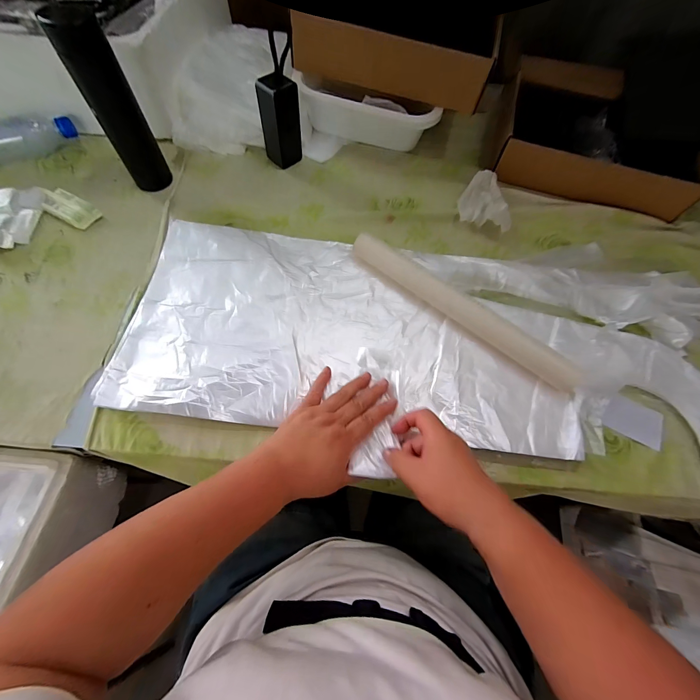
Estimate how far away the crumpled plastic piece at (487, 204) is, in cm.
56.8
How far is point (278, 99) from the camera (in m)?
0.512
